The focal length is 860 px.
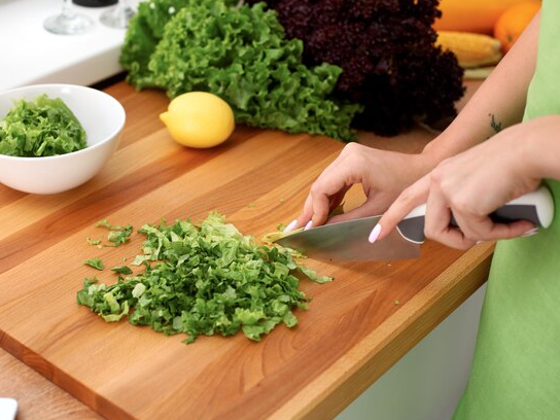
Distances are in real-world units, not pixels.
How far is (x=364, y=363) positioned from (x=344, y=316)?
9 centimetres

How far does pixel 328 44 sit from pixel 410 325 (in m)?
0.60

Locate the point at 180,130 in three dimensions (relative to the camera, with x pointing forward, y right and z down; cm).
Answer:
(143, -17, -13)

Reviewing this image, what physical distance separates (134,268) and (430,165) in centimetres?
44

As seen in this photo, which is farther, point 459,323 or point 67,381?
point 459,323

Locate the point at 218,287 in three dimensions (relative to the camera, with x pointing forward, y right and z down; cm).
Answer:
(109, -8, 10)

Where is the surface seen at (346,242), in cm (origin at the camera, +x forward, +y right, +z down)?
(118, 9, 4)

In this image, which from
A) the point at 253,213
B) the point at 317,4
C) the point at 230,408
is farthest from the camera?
the point at 317,4

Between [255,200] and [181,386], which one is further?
[255,200]

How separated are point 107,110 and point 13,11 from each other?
485 millimetres

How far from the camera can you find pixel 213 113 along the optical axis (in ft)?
4.69

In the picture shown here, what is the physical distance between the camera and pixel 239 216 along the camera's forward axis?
4.25ft

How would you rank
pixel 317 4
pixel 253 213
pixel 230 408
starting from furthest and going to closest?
1. pixel 317 4
2. pixel 253 213
3. pixel 230 408

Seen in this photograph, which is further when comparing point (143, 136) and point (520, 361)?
point (143, 136)

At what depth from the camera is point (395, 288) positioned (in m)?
1.16

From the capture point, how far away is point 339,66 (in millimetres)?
1517

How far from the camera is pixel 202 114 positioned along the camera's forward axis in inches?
56.0

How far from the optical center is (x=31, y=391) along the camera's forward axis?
1.02m

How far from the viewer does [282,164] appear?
4.73ft

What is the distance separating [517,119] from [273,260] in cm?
39

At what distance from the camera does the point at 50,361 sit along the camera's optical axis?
1.02m

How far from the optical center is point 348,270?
47.0 inches

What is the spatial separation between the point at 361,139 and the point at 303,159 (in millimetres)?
165
